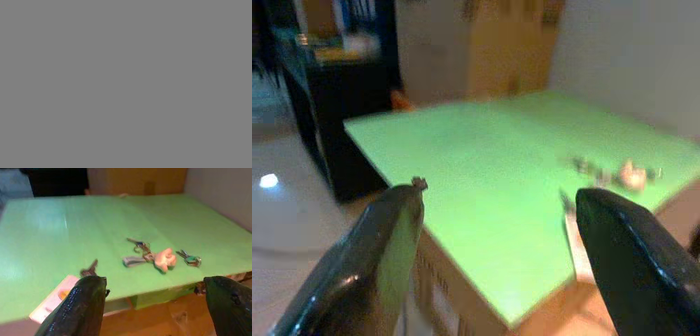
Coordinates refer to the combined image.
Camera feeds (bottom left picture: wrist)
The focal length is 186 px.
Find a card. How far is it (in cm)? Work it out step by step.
Pixel: (57, 298)
Endpoints: (33, 320), (76, 276)
Apparent size = sqrt((76 - 33)^2 + (320 - 276)^2) = 62 px
Actual size ≈ 8.9 cm
Distance from the camera = focal length * actual size / apparent size = 186 * 8.9 / 62 = 26.7 cm
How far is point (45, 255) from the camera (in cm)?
34.2
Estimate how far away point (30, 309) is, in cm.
24.4
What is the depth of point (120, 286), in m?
0.295
